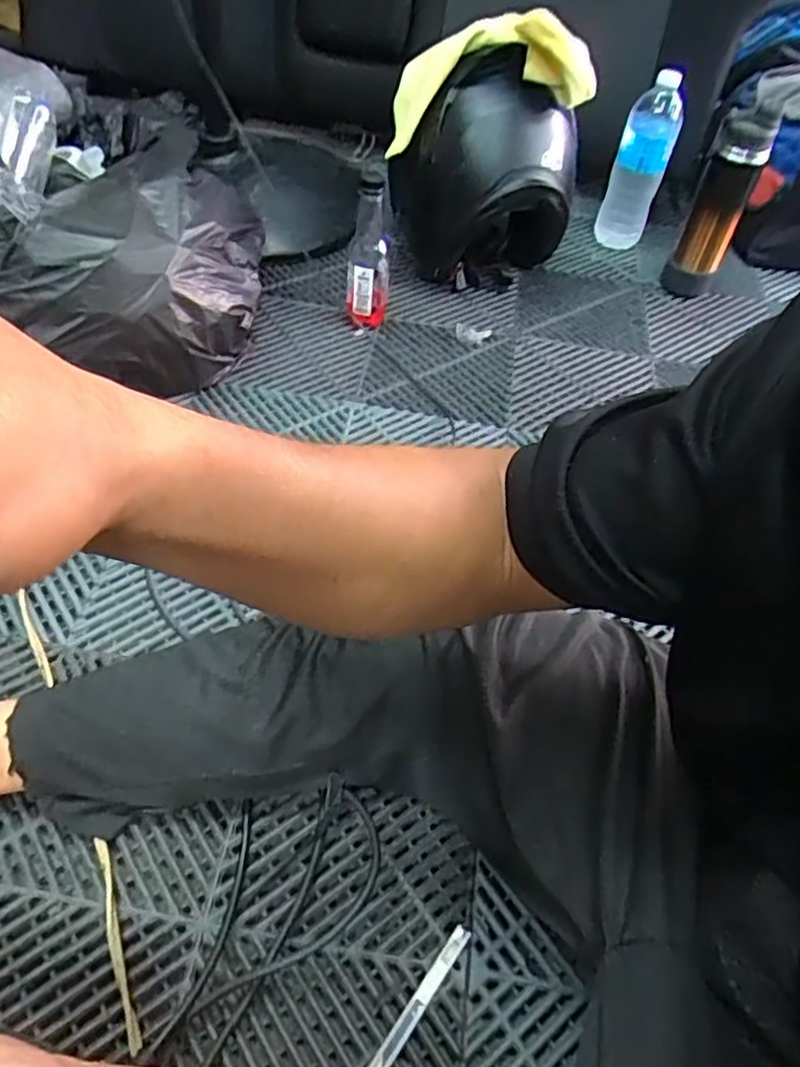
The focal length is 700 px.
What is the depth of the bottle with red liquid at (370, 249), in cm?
90.5
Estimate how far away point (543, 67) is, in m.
0.862
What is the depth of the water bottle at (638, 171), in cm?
109.9
